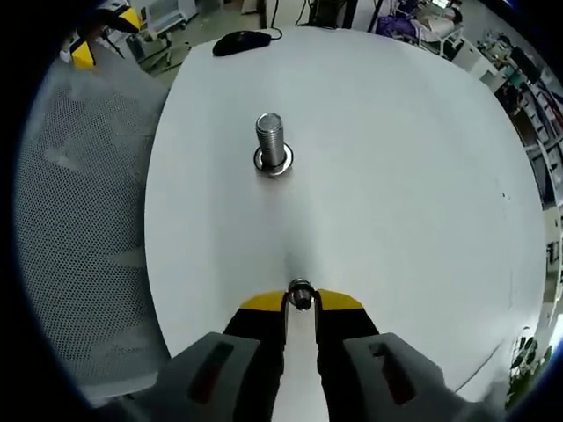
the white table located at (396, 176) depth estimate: 18.2 cm
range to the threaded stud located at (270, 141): 12.5 cm
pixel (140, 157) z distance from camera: 19.4 cm
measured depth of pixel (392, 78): 23.0 cm
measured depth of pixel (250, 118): 19.6 cm
